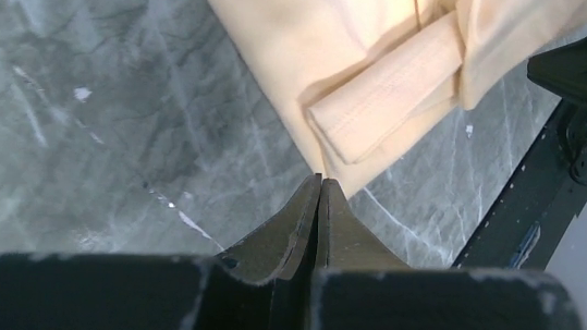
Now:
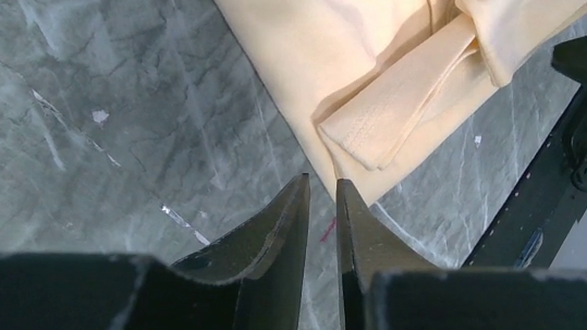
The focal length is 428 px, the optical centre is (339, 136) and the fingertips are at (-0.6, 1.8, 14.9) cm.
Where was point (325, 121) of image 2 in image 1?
[313, 105]
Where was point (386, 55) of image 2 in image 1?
[375, 47]
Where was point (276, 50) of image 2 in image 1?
[261, 35]
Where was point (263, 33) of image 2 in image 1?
[247, 17]
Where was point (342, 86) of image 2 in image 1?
[331, 74]
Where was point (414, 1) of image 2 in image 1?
out of view
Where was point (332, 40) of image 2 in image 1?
[319, 28]
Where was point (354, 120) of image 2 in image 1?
[342, 112]
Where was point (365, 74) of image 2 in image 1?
[354, 63]
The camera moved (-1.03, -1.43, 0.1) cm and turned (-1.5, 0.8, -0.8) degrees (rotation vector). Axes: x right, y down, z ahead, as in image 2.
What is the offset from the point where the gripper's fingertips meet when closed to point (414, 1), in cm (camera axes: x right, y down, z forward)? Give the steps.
Match in image 1: out of view, so can't triangulate
Estimated depth ~ 23.9 cm
Right of the camera = (x - centre x) * depth / focal length = (414 - 339) * 23.9 / 428 = 4.2 cm
Down from the camera = (y - centre y) * depth / focal length = (1 - 136) * 23.9 / 428 = -7.5 cm
From the fingertips = (right, down, depth) - fingertips = (4.2, -7.5, 23.9) - (-0.6, 1.8, 14.9) = (4.8, -9.3, 9.0) cm
Is that point where the fingertips would close? no
